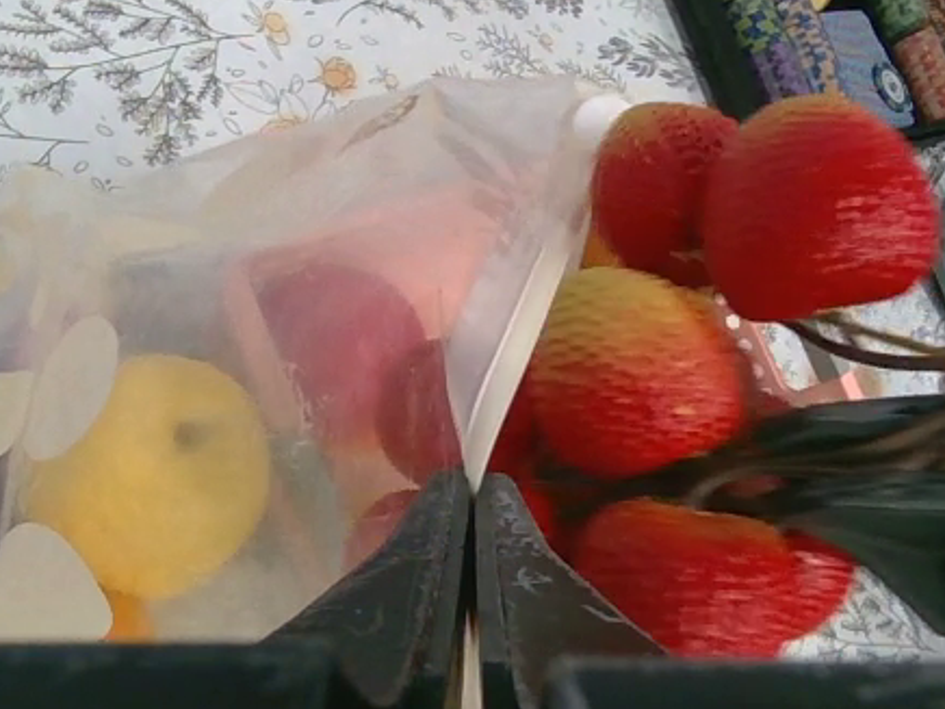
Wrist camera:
Does the red fruit at (820, 209) measure wider than 0.05 m across? Reply YES or NO. Answer: NO
How far back from the lens is the red fruit at (820, 209) (meters)? A rough figure will do. Answer: 0.15
